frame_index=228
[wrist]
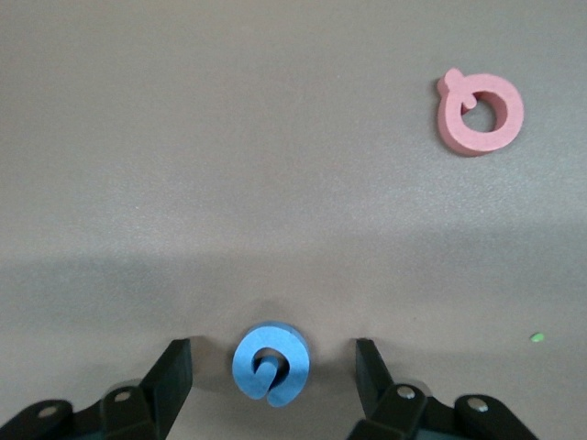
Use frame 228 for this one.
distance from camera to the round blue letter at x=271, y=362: 15 cm
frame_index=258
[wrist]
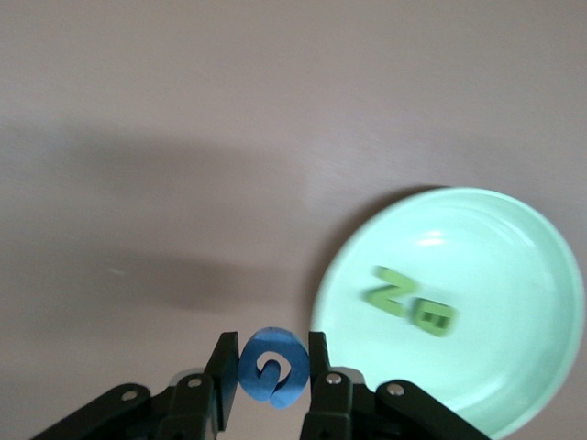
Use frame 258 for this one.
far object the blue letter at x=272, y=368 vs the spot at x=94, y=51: The spot at x=94, y=51
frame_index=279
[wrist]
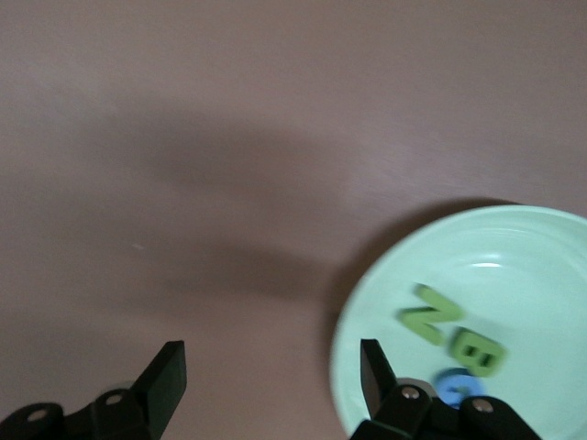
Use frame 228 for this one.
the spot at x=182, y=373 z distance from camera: 14 cm
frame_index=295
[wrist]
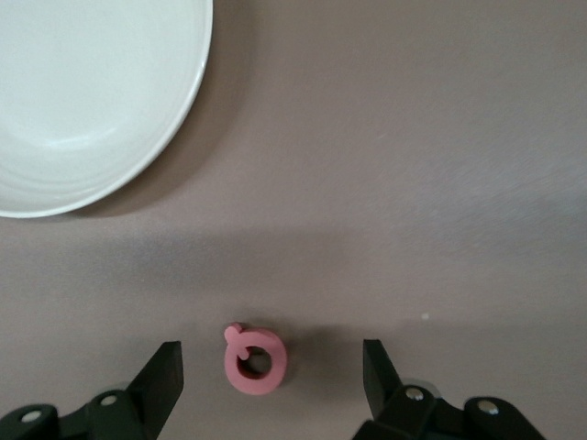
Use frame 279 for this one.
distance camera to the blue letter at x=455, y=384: 23 cm
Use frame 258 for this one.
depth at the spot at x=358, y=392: 12 cm
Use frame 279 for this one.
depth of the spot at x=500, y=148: 21 cm
